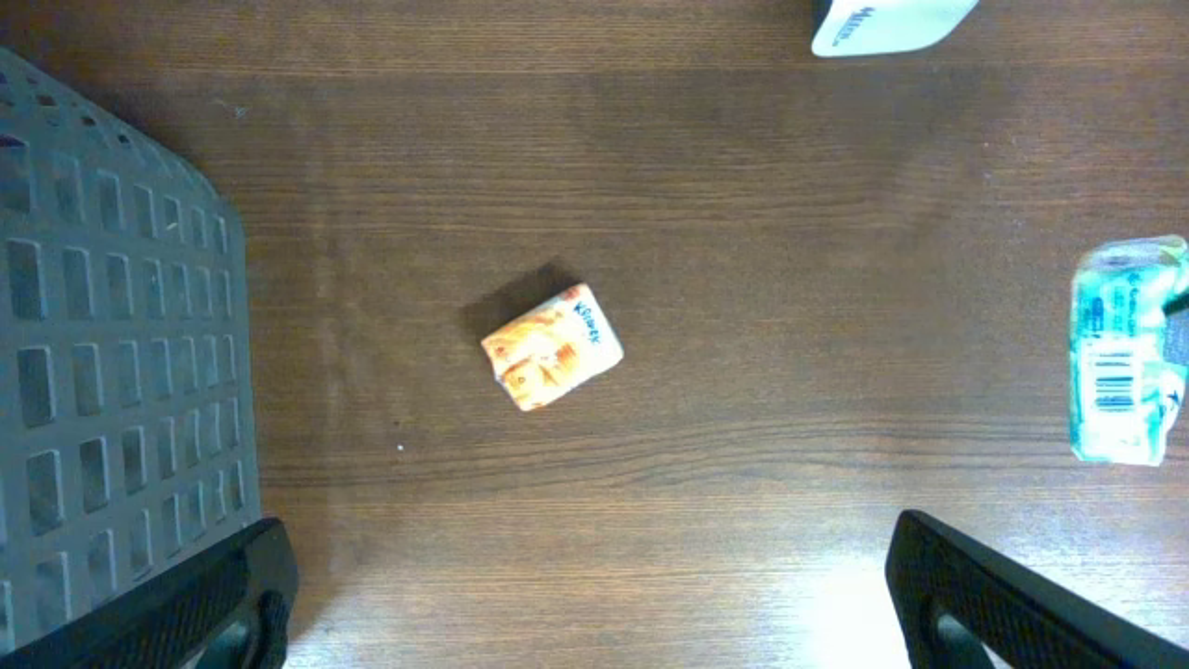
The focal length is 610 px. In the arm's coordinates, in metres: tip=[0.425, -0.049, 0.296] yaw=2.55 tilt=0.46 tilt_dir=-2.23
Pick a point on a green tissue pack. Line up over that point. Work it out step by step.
Green tissue pack: pixel (1134, 272)
Going straight down, the gripper lands at: (579, 386)
Offset right in the image ≈ 0.191 m
Offset up in the image ≈ 0.058 m
Image right, in the arm's axes = (cos(yaw), sin(yaw)) = (cos(2.55), sin(2.55)) = (-0.830, 0.558)
Image up, in the arm's axes = (-sin(yaw), cos(yaw)) = (-0.558, -0.830)
Move = offset right * image right + offset up * image up = 0.191 * (-0.830, 0.558) + 0.058 * (-0.558, -0.830) = (-0.191, 0.058) m
Target = tip + move = (0.425, -0.049) + (-0.191, 0.058) = (0.234, 0.009) m
Length of the move = sqrt((-0.191)^2 + 0.058^2) = 0.200 m
Lined up before the move (within 0.02 m)? 0.200 >= 0.02, so no
